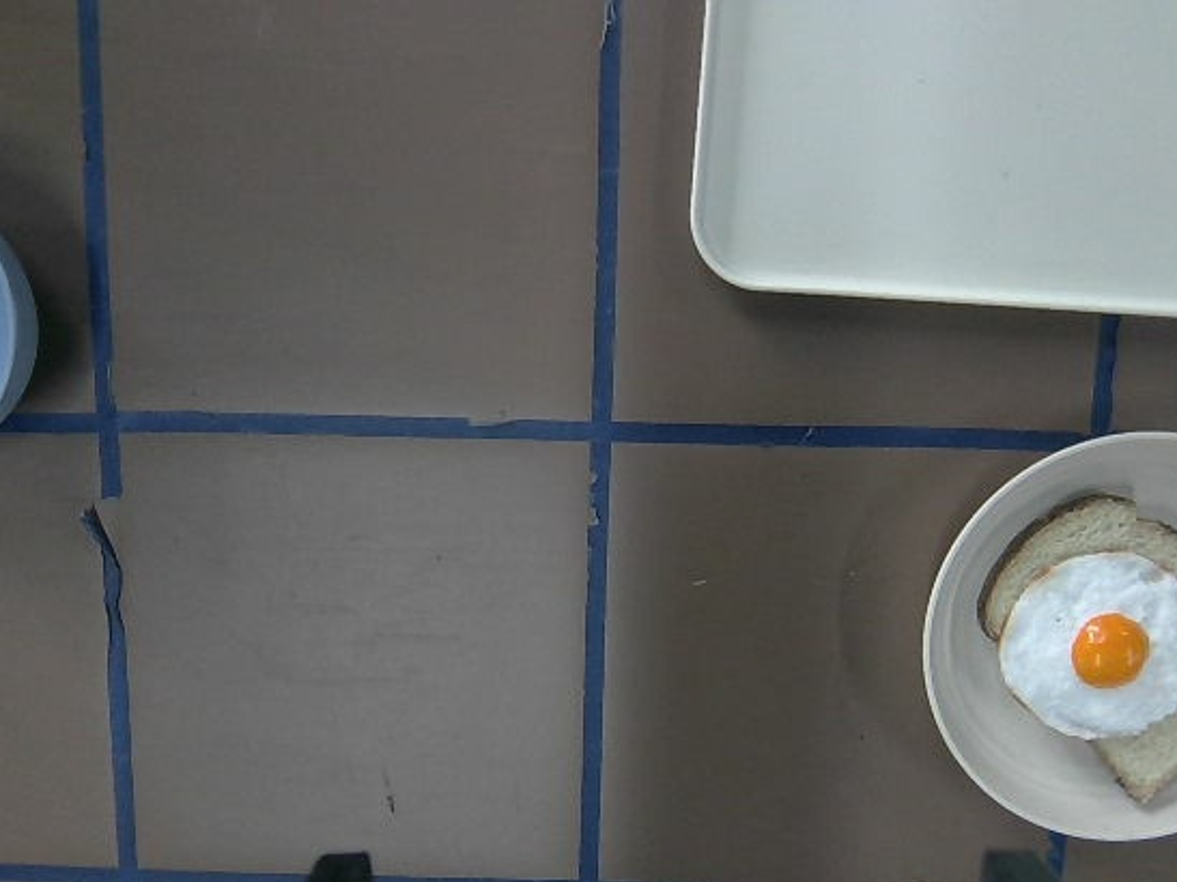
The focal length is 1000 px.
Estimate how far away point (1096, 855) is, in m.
0.51
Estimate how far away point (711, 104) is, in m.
0.46
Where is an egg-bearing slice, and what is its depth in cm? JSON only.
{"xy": [1098, 635], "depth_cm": 46.4}
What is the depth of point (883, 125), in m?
0.46
